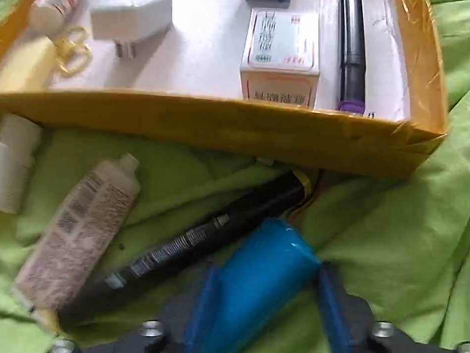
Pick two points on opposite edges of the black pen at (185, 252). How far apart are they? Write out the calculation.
Physical size ≈ 1.4 cm
Edge pixels: (176, 235), (192, 264)
Apparent size = √((192 − 176)² + (264 − 235)²) = 33 px
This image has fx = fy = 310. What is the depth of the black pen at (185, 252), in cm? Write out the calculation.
Distance = focal length × physical size ÷ apparent size = 310 × 1.4 ÷ 33 = 13.2 cm
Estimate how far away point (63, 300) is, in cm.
12.2
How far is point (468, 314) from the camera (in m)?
0.115
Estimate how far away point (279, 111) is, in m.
0.108
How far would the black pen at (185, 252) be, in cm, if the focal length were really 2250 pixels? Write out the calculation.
Distance = focal length × physical size ÷ apparent size = 2250 × 1.4 ÷ 33 = 95.5 cm
